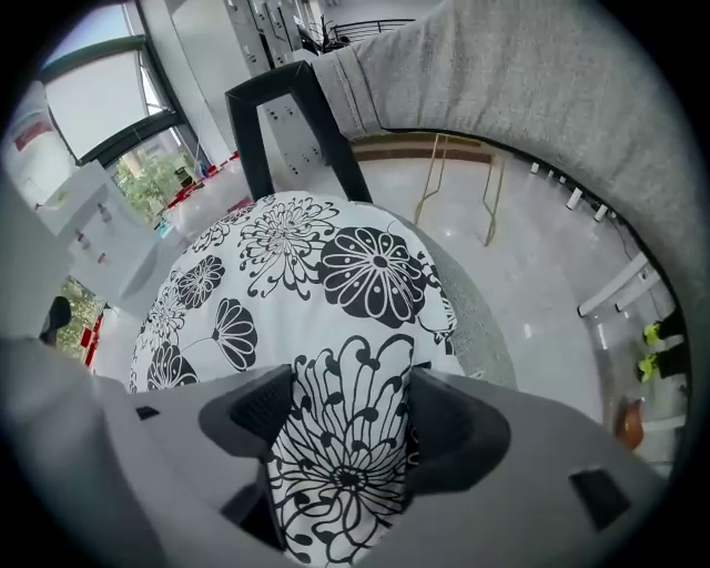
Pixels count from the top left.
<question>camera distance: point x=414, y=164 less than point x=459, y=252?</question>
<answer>nope</answer>
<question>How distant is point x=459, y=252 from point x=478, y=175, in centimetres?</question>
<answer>104.2 cm</answer>
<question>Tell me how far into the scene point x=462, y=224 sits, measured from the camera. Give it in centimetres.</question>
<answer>79.4 cm</answer>
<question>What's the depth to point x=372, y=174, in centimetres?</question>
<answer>126.9 cm</answer>
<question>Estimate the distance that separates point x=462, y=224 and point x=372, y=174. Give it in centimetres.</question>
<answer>88.9 cm</answer>
